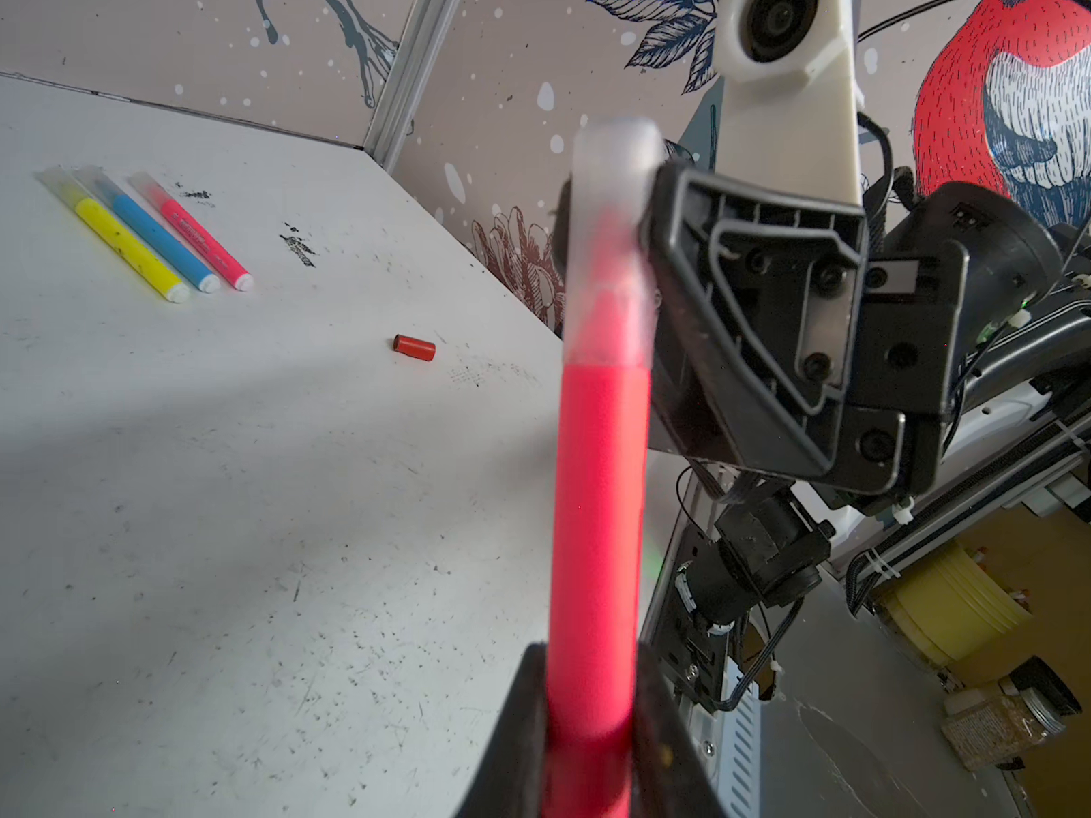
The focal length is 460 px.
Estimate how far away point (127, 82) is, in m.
0.49
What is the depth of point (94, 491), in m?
0.24
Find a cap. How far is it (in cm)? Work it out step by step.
Pixel: (611, 234)
Opposite edges: (608, 365), (620, 118)
Span in pixels = sqrt((620 - 608)**2 + (365 - 118)**2) = 247 px
Physical span ~ 3.6 cm
Depth = focal length * physical span / span in pixels = 460 * 3.6 / 247 = 6.7 cm
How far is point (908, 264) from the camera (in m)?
0.13
